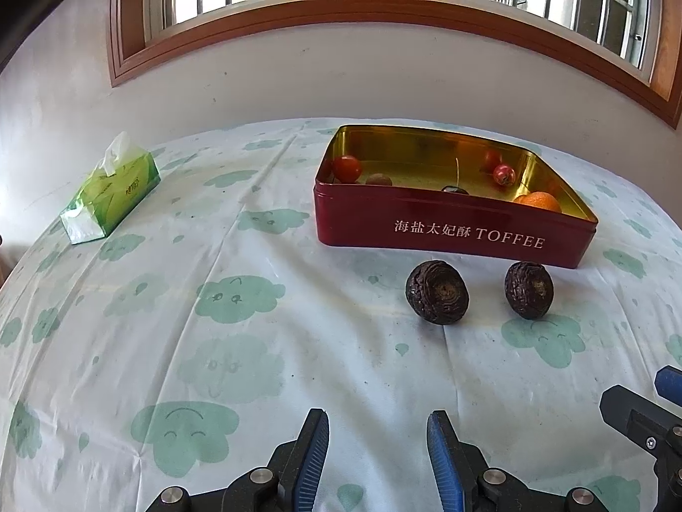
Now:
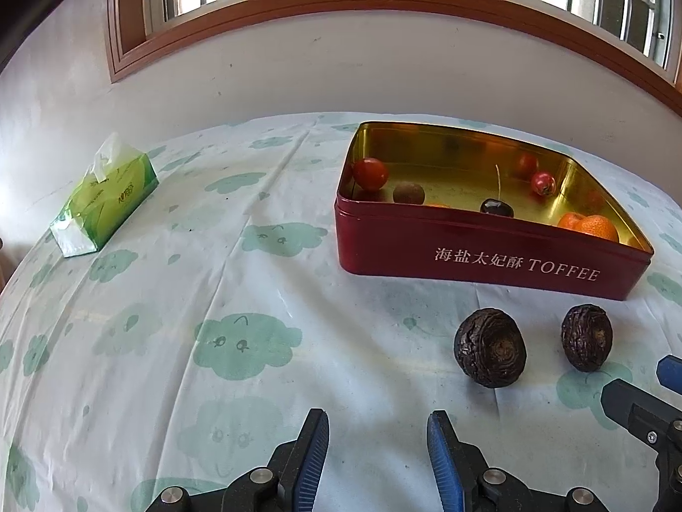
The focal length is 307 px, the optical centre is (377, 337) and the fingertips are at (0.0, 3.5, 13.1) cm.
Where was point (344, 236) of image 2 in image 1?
[321, 213]
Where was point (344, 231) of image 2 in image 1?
[321, 209]
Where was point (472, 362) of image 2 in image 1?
[419, 299]
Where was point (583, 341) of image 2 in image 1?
[521, 288]
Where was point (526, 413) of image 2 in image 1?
[472, 348]
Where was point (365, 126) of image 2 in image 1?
[344, 129]
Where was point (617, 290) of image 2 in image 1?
[568, 259]
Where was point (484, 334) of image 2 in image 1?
[428, 277]
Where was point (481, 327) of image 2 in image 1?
[425, 271]
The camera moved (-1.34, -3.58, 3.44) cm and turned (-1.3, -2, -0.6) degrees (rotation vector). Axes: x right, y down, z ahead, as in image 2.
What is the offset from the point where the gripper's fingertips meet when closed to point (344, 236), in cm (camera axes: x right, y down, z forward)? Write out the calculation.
In image 1: (321, 213)
Lens distortion: too large to triangulate
Estimated depth ~ 17.0 cm
Right of the camera ~ -1.9 cm
Down from the camera ~ -5.9 cm
Offset = (right, down, depth) - fingertips = (-1.9, -5.9, 17.0) - (0.0, 3.5, 13.1) = (-1.9, -9.4, 3.9) cm
Between the fingers? no
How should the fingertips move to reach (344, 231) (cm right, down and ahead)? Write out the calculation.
In image 1: (321, 209)
Lens distortion: too large to triangulate
Estimated depth ~ 16.7 cm
Right of the camera ~ -1.9 cm
Down from the camera ~ -6.1 cm
Offset = (right, down, depth) - fingertips = (-1.9, -6.1, 16.7) - (0.0, 3.5, 13.1) = (-1.9, -9.6, 3.6) cm
Between the fingers? no
